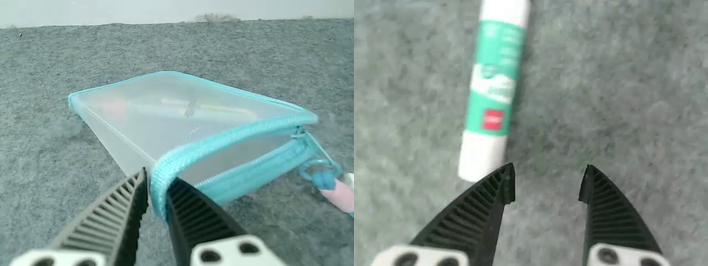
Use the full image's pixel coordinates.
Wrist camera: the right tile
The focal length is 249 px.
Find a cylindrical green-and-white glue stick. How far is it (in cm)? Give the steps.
Location: (493, 89)
Endpoints: (470, 85), (515, 93)
Size in the image = √((515 - 470)² + (93 - 85)²) = 46 px
Real size ≈ 2.2 cm
Depth = focal length · real size / size in the image = 249 · 2.2 / 46 = 11.9 cm
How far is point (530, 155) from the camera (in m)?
0.135
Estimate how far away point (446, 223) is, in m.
0.087
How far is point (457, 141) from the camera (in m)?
0.131
